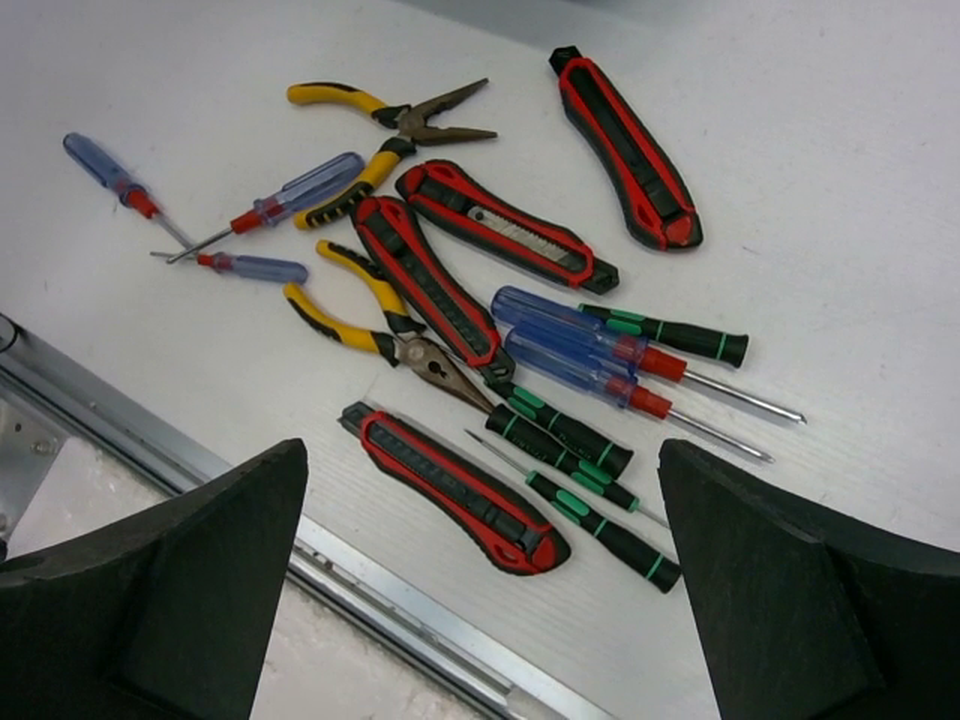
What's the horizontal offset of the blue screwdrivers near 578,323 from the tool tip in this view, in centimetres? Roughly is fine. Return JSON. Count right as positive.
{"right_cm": 6}
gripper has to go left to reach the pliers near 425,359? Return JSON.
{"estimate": true}
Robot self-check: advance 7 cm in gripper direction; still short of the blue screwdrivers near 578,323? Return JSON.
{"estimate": true}
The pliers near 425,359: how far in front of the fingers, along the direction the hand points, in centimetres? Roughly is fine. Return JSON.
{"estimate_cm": 16}
